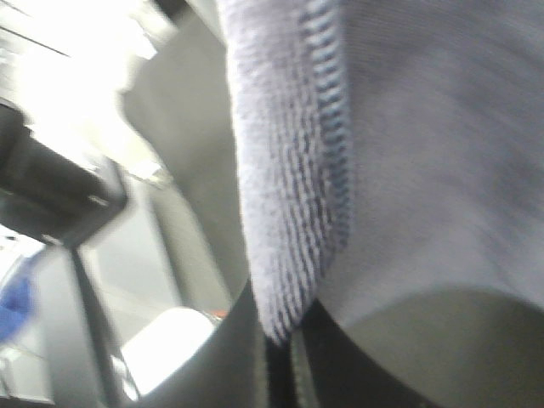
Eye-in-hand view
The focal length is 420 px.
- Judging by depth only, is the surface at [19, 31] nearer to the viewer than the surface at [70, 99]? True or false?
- False
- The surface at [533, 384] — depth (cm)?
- 26.4 centimeters
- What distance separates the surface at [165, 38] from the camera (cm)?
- 69.5 centimeters
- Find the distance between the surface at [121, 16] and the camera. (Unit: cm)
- 233.0 centimeters
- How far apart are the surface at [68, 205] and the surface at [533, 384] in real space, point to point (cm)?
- 45.2 centimeters
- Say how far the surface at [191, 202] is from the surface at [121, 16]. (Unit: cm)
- 219.5 centimeters
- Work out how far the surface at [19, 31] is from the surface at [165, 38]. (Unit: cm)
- 294.2 centimeters
